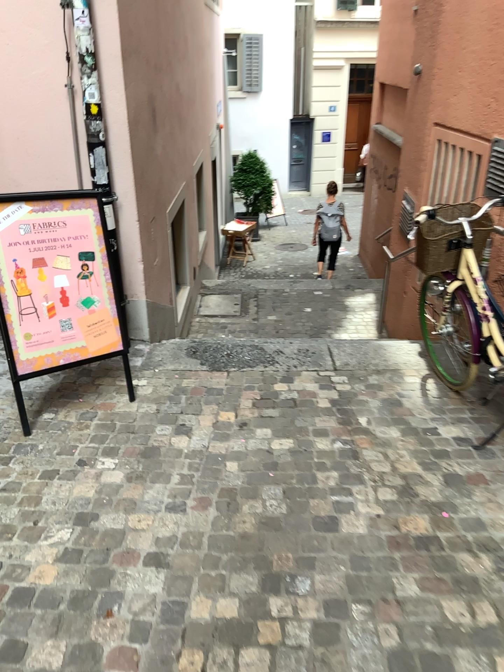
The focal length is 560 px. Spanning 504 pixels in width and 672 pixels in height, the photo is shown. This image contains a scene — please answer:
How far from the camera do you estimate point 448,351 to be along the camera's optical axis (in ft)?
11.4

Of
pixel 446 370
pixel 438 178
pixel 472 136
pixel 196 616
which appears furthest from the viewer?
pixel 438 178

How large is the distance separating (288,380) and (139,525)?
1.48 meters

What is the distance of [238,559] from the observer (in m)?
2.00

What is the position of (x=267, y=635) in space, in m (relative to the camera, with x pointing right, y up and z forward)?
(0.05, -0.93, 1.71)

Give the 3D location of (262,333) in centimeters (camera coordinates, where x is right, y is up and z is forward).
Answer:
(9, -4, 454)

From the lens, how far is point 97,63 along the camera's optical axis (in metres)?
3.04

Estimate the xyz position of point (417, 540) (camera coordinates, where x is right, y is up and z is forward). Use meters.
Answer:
(0.62, -0.78, 2.08)

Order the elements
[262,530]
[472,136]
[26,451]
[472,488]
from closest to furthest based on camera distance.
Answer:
[262,530] → [472,488] → [26,451] → [472,136]

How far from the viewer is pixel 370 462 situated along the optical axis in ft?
8.41

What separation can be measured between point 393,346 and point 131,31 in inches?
102

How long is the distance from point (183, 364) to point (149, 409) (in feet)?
2.07

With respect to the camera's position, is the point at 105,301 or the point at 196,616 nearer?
the point at 196,616

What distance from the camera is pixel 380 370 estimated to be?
3529 mm

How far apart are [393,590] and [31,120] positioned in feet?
9.99

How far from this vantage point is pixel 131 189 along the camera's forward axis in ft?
11.2

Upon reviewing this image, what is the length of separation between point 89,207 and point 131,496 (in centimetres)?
151

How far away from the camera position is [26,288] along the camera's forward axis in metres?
2.74

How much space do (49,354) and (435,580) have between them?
2.01 m

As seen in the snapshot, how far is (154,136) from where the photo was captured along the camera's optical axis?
13.2 feet

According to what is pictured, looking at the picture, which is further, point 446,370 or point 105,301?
point 446,370

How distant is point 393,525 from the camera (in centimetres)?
216
